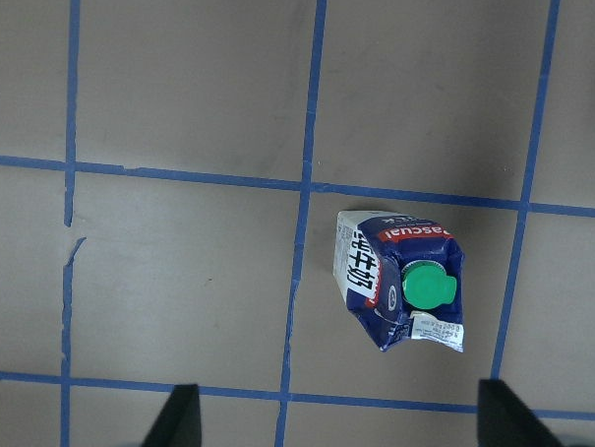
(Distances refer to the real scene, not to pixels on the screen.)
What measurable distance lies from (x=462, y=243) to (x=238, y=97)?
11.30 inches

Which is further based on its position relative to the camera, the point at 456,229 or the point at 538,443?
the point at 456,229

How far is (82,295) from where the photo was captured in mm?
497

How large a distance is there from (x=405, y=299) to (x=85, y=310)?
14.31 inches

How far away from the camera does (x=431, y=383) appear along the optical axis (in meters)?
0.522

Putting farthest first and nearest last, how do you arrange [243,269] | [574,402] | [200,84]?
[574,402]
[243,269]
[200,84]

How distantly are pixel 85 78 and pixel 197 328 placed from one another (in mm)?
286

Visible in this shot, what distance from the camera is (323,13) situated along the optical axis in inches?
17.98

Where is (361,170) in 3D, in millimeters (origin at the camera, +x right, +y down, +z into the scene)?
(68, -56, 482)

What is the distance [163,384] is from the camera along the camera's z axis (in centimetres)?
51.5

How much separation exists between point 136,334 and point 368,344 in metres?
0.259

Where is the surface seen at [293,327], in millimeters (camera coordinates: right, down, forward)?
(-4, 116, 508)

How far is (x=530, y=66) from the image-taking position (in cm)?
46.8

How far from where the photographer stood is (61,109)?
46.6 cm

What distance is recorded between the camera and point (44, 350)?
50.6 centimetres

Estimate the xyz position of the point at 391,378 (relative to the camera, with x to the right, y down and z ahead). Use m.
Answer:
(0.108, 0.178, 0.520)

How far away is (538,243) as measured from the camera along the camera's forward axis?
19.62 inches

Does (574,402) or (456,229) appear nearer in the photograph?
(456,229)

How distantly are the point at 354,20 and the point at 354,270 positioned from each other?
0.843 feet

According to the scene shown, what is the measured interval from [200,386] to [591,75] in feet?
1.780

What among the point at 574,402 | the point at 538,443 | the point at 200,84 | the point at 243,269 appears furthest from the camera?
the point at 574,402

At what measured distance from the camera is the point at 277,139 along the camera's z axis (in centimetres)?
47.5

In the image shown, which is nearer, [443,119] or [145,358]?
[443,119]
